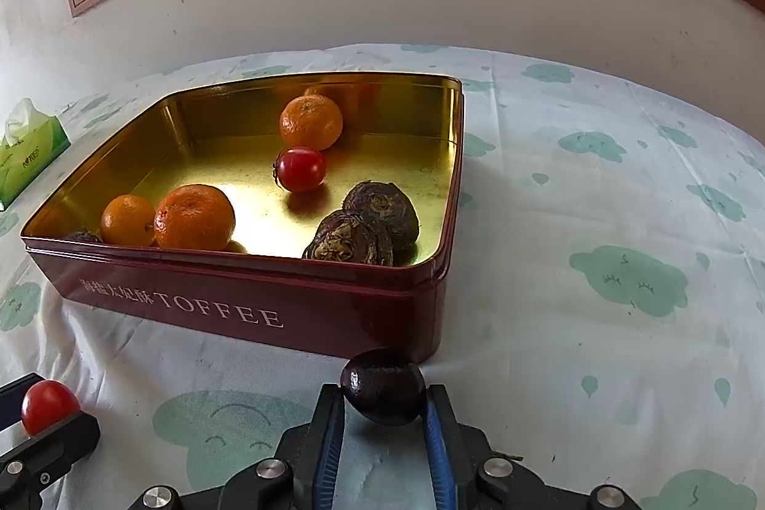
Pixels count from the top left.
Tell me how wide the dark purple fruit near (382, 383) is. 1.0 in
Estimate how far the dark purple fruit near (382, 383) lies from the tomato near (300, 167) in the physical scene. 5.5 in
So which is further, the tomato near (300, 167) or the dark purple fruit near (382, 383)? the tomato
